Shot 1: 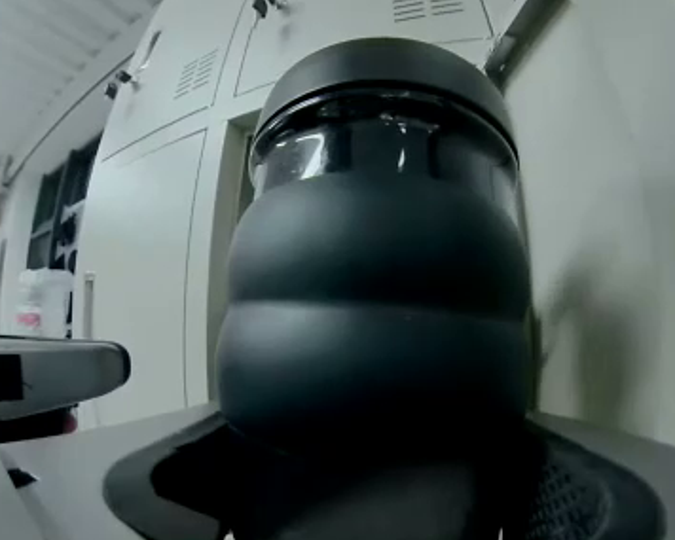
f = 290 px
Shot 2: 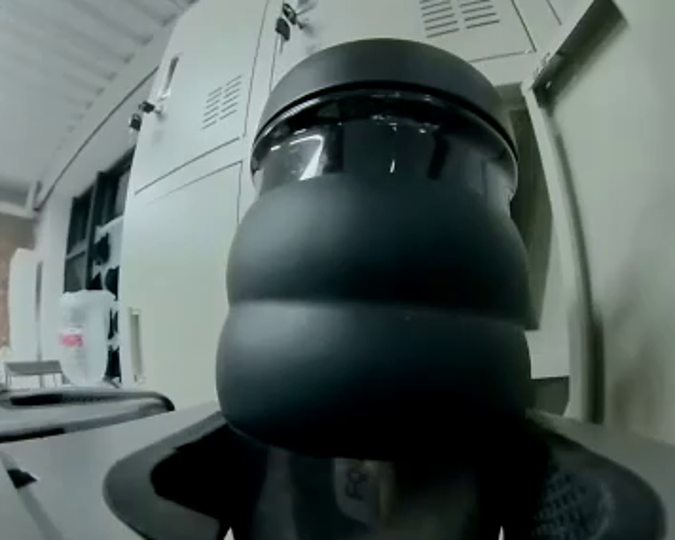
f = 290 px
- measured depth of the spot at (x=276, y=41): 306mm
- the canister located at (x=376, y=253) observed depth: 64mm
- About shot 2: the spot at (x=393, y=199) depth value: 67mm
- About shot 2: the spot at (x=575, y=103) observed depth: 133mm
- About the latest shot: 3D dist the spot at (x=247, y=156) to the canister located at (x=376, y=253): 280mm
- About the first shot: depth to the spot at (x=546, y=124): 135mm
